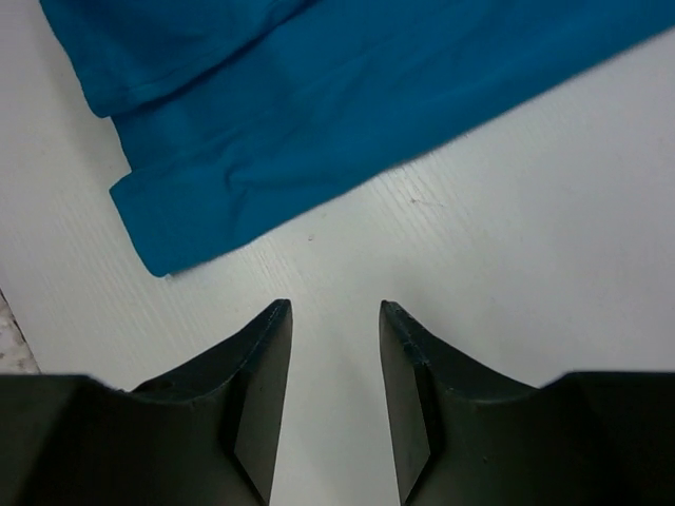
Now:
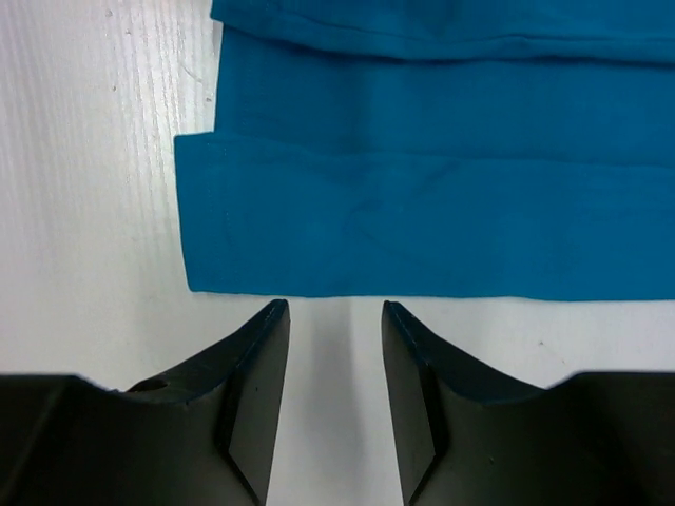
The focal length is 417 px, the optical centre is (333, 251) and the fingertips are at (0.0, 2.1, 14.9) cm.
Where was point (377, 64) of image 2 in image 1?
[206, 79]
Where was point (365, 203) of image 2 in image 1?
[236, 165]
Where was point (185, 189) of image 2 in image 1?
[126, 215]
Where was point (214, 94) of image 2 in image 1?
[124, 154]
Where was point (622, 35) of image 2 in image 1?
out of view
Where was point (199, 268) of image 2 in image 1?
[156, 260]
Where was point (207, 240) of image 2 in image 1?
[152, 240]
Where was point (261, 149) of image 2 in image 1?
[158, 167]
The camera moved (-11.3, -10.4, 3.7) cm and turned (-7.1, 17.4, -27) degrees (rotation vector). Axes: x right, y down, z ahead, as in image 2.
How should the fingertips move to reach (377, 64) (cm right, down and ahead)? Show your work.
In image 1: (206, 79)
Lens distortion: small
With the camera's turn undone = (206, 79) rotated by (7.1, -17.4, 27) degrees = (170, -91)
Shift in x = 170 - 377 = -207 px
Pixels from centre = 170 - 333 = -163 px
Depth = (focal length · move right - pixels from centre · move ahead) / shift = (417 · (-11.3) - (-163) · 3.7) / (-207) = (-4712.1 - (-603.1)) / (-207) = -4109 / (-207) = 19.9 cm
Right of the camera = (x - centre x) · depth / focal length = (377 - 333) · 19.9 / 417 = 2.1 cm
Down from the camera = (y - centre y) · depth / focal length = (64 - 251) · 19.9 / 417 = -8.9 cm
Offset = (right, down, depth) - fingertips = (2.1, -8.9, 19.9) - (0.0, 2.1, 14.9) = (2.1, -11.0, 5.0) cm
Between the fingers? no
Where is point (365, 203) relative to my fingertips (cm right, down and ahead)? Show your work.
In image 1: (236, 165)
Lens distortion: small
With the camera's turn undone = (236, 165) rotated by (7.1, -17.4, 27) degrees = (159, 25)
Shift in x = 159 - 365 = -206 px
Pixels from centre = 159 - 333 = -174 px
Depth = (focal length · move right - pixels from centre · move ahead) / shift = (417 · (-11.3) - (-174) · 3.7) / (-206) = (-4712.1 - (-643.8)) / (-206) = -4068.3 / (-206) = 19.7 cm
Right of the camera = (x - centre x) · depth / focal length = (365 - 333) · 19.7 / 417 = 1.5 cm
Down from the camera = (y - centre y) · depth / focal length = (203 - 251) · 19.7 / 417 = -2.3 cm
Offset = (right, down, depth) - fingertips = (1.5, -2.3, 19.7) - (0.0, 2.1, 14.9) = (1.5, -4.4, 4.8) cm
Between the fingers? no
